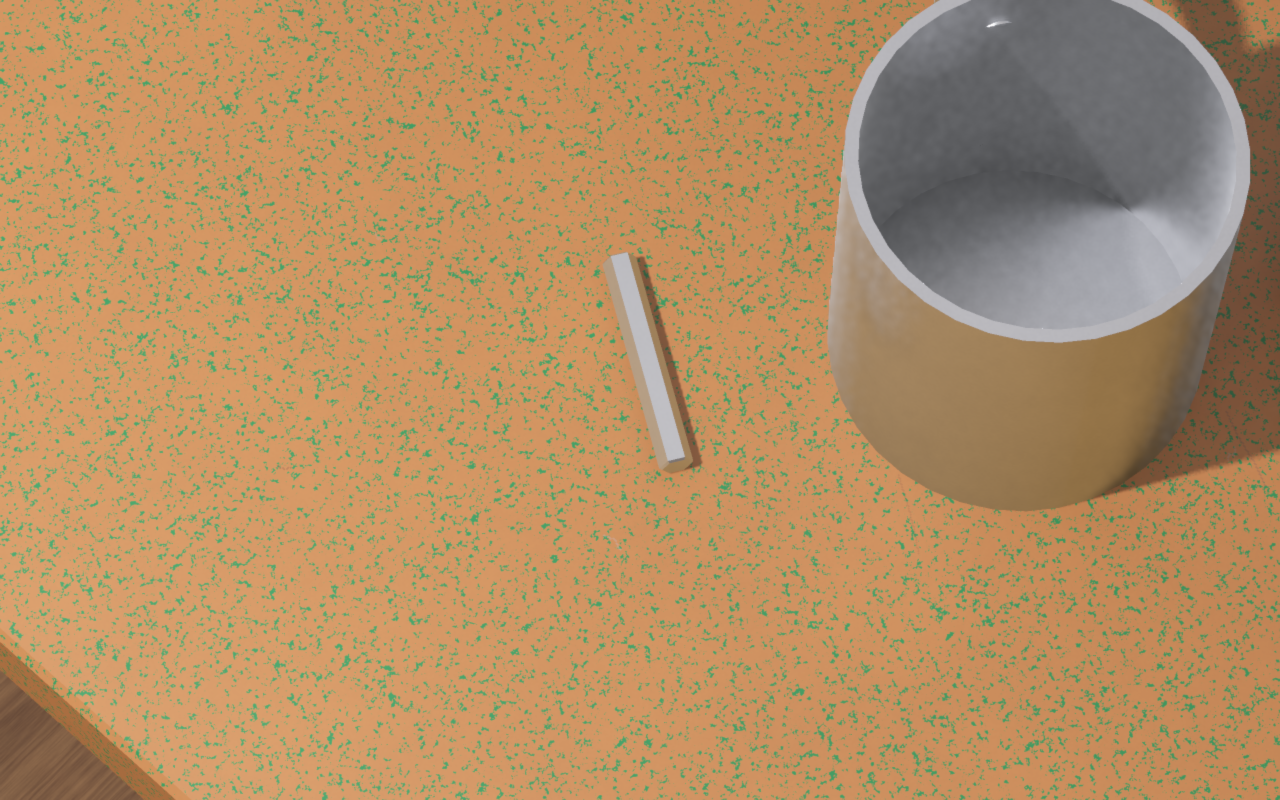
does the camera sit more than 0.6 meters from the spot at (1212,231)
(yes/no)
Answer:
yes
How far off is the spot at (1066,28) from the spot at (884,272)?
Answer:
0.079 meters
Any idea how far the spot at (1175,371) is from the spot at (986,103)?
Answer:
0.082 meters
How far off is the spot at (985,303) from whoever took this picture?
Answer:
1.216 meters
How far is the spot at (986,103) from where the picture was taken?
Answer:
1.195 meters
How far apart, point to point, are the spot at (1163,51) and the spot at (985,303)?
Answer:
0.093 meters
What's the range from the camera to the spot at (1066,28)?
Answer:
1.161 meters
